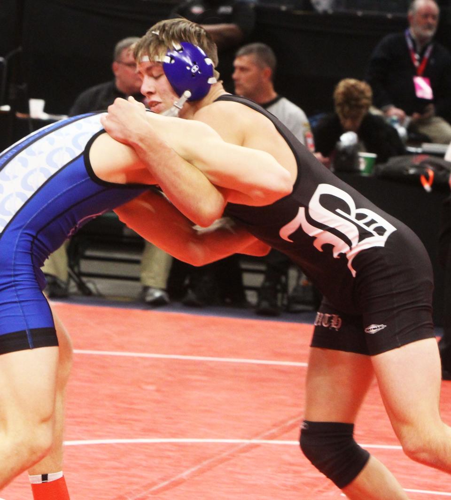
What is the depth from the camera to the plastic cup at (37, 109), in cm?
1520.5
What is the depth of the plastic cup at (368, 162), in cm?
1340.4
